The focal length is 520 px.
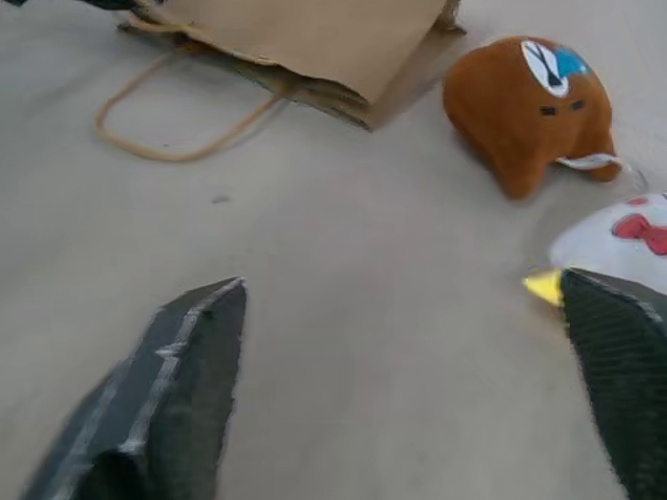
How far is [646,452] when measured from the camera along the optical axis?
0.072m

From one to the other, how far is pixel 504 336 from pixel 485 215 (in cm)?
7.1

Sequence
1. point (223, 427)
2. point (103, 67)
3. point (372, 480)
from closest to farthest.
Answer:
point (223, 427) → point (372, 480) → point (103, 67)

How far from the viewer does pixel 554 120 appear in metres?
0.241

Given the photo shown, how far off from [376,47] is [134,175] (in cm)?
15.9

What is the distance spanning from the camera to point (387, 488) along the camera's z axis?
16.6cm

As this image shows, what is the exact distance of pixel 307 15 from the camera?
12.77 inches

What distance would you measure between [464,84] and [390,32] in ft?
0.264

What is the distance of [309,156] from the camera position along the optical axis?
276 mm

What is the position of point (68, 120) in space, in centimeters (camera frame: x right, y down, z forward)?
(-14.4, -7.1, 28.4)

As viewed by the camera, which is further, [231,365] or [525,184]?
[525,184]

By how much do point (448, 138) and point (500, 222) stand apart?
68mm

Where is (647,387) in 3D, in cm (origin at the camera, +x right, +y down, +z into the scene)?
(4.4, 1.9, 7.1)

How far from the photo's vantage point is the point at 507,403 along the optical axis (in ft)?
0.619

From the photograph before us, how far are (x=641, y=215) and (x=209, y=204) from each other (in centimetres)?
19.0

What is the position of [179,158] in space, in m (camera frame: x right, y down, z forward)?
(-0.079, -0.047, 0.267)

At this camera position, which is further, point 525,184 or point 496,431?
point 525,184

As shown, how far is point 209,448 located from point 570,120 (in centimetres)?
23.4

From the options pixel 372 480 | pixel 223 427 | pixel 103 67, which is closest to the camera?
pixel 223 427

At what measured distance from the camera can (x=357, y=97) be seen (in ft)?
0.975

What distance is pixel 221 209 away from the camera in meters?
0.247

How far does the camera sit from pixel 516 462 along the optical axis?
0.570 feet

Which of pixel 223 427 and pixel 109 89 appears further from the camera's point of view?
pixel 109 89
